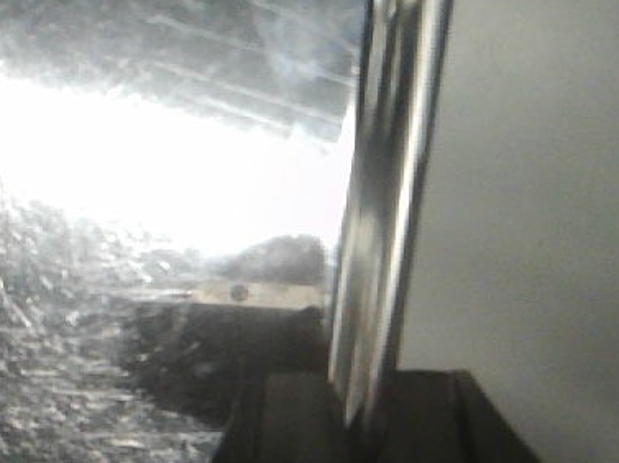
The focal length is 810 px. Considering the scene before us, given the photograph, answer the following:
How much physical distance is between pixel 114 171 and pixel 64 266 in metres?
0.020

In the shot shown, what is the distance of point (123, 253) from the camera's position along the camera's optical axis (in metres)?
0.151

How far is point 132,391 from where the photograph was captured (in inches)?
6.18

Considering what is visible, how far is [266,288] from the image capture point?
5.86 inches

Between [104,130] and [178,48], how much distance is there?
2.0 cm

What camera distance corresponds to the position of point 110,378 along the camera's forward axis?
0.157 metres

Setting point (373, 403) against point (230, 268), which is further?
point (230, 268)

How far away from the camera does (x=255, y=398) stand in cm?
10.7

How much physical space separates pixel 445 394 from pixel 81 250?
0.080 m

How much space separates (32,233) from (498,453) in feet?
0.327

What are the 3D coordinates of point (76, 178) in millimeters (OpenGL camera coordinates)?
(-42, 10, -149)

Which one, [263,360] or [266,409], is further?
[263,360]

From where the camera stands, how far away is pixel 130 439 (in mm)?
160

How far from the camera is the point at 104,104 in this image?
0.145 m

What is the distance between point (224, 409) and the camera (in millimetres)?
156

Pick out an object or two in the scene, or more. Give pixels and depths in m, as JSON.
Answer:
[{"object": "silver tray", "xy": [74, 169], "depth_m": 0.148}]

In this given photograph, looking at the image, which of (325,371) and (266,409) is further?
(325,371)

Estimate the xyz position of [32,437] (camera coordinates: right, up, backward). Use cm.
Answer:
(-5.3, -4.0, -16.1)
